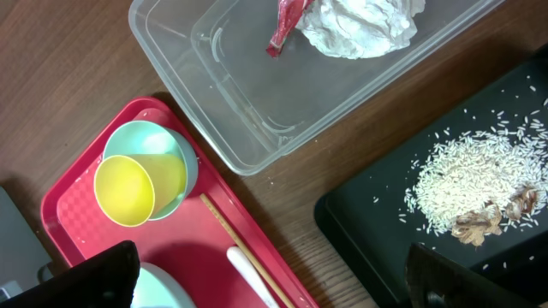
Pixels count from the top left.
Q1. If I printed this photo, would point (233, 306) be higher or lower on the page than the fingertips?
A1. lower

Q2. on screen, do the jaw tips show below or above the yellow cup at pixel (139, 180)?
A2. below

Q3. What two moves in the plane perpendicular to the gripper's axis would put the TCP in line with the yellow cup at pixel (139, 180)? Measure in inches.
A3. left 5.8; down 3.3

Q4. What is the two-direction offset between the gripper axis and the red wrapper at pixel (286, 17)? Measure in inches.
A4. right 0.5; up 3.2

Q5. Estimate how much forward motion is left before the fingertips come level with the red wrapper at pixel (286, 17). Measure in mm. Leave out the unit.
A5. 244

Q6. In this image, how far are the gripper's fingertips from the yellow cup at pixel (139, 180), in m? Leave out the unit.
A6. 0.256

